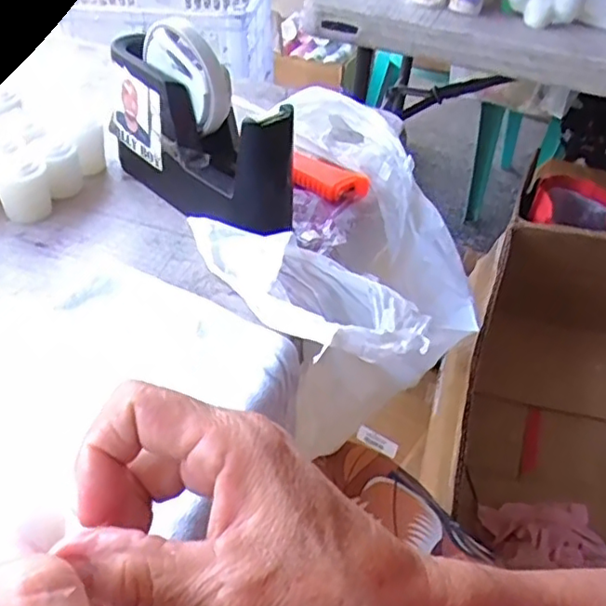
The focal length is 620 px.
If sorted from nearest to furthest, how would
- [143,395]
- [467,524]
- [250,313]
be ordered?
[143,395] → [250,313] → [467,524]

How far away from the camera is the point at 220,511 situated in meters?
0.191

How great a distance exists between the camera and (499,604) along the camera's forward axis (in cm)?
22.3

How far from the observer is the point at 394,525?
45.7 cm

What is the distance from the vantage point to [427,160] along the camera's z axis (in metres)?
2.171

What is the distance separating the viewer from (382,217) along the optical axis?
21.31 inches

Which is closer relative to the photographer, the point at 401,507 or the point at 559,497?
the point at 401,507

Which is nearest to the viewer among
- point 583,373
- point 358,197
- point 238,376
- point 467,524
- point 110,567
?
point 110,567

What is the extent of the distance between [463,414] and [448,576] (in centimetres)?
37.1

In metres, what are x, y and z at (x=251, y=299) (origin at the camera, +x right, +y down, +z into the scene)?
(-0.035, -0.002, 0.423)

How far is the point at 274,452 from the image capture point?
195mm

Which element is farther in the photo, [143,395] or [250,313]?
[250,313]

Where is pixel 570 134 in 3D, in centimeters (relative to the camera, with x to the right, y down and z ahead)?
(69.5, -43.9, 161.4)

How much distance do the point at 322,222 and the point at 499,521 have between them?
20.66 inches

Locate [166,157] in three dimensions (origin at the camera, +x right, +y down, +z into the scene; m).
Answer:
(-0.108, -0.115, 0.491)

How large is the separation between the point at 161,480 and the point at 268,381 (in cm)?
17.9

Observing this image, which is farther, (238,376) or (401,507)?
(401,507)

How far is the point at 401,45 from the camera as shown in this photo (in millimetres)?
942

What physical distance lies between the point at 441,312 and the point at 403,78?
1309 mm

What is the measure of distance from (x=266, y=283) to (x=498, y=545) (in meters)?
0.570

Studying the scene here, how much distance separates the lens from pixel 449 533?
1.514ft

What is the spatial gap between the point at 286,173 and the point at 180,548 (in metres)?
0.330

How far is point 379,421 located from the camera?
107.5 cm
